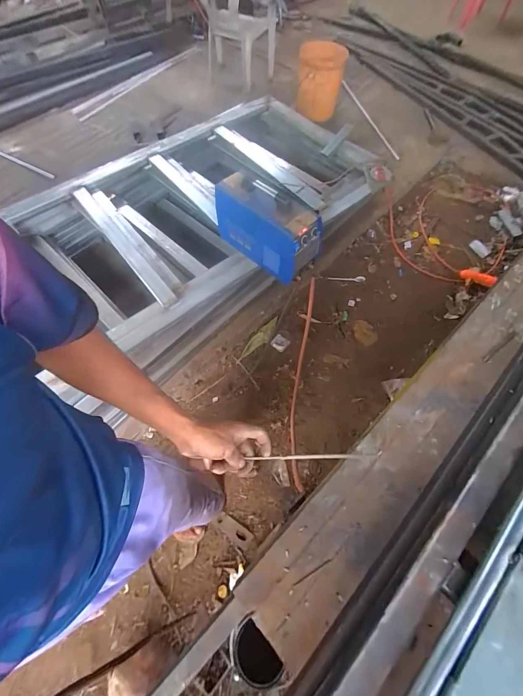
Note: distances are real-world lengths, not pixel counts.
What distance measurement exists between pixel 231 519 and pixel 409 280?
4.846 feet

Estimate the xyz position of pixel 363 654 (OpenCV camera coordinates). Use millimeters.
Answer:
(127, 377, 426)

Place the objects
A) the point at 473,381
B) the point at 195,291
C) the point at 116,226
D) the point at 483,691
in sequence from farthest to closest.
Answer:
the point at 116,226, the point at 195,291, the point at 473,381, the point at 483,691

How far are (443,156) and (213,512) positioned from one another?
2.62 m

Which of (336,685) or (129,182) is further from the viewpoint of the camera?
(129,182)

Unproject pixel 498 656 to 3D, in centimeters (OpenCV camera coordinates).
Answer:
(27.7, 35.7, 40.2)

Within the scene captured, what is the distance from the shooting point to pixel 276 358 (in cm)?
151.6

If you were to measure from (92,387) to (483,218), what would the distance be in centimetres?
229.5

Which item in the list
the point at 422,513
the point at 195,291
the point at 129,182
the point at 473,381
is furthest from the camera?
the point at 129,182

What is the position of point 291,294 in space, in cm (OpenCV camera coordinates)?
(14.7, -27.6, 155.0)

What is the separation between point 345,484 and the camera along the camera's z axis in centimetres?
62.9

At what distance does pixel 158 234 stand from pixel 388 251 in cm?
128.3

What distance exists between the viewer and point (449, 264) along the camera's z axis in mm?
1753

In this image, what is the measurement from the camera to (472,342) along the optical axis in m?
0.76

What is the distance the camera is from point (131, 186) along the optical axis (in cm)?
147.6

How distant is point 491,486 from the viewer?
0.51m

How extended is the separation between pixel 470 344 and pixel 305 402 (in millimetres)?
786

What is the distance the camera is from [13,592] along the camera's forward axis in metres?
0.26

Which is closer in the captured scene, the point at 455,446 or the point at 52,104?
the point at 455,446

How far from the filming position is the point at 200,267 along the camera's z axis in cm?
127.3

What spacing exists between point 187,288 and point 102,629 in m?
1.22

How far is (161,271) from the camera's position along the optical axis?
119.4 cm
